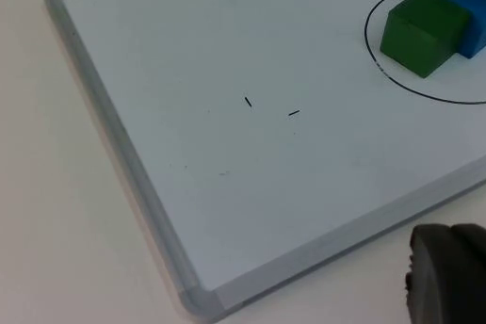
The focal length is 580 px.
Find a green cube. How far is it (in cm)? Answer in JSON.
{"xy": [427, 24], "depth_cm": 48.7}
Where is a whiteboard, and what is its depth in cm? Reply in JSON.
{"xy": [202, 45], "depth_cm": 55.6}
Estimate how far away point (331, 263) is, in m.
0.406
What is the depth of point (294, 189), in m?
0.446
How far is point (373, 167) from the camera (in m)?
0.456
